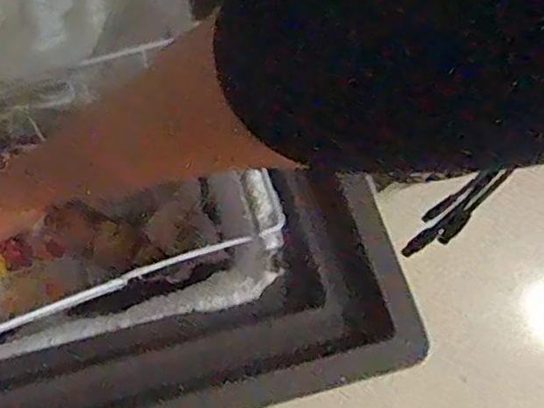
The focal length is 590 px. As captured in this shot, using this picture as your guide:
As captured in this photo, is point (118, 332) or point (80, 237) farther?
point (80, 237)

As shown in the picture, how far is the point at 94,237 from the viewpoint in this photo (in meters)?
0.60

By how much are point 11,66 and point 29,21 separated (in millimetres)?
54

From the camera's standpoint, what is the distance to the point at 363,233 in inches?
17.92

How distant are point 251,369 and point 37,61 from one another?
0.34 metres

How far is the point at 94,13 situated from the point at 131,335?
324 millimetres

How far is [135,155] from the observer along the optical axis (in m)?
0.56

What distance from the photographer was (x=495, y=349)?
1.25m

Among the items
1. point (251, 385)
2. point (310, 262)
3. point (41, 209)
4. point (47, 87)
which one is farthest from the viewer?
point (41, 209)

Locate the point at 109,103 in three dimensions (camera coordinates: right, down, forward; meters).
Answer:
(-0.153, -0.094, 0.536)

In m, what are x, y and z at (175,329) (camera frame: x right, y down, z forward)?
(-0.071, 0.091, 0.434)

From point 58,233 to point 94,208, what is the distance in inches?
1.91

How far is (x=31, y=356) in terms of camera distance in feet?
1.37

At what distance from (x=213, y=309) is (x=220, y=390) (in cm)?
5.9

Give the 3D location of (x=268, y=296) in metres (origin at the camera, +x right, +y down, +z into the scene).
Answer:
(-0.006, 0.067, 0.452)

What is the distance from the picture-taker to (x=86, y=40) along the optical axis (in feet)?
1.81

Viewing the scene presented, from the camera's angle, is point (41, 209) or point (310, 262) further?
point (41, 209)

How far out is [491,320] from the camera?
1.32m

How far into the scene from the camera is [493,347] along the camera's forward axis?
4.122 ft

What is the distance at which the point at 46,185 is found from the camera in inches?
22.23

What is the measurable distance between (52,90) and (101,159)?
83 mm

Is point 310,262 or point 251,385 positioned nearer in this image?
point 251,385

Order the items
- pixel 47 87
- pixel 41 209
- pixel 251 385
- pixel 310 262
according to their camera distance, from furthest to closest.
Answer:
pixel 41 209 → pixel 47 87 → pixel 310 262 → pixel 251 385
